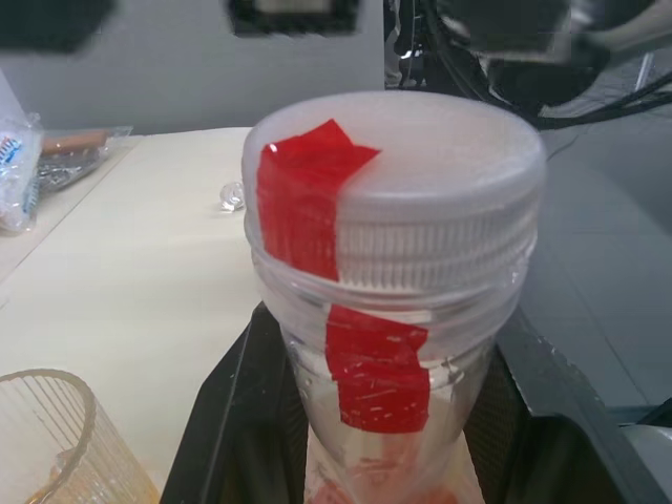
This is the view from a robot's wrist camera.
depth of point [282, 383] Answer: 2.4 inches
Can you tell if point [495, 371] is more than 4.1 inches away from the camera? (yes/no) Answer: no
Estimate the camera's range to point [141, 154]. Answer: 23.2 inches
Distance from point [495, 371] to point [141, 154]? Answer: 24.6 inches
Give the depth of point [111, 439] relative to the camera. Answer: 5.9 inches
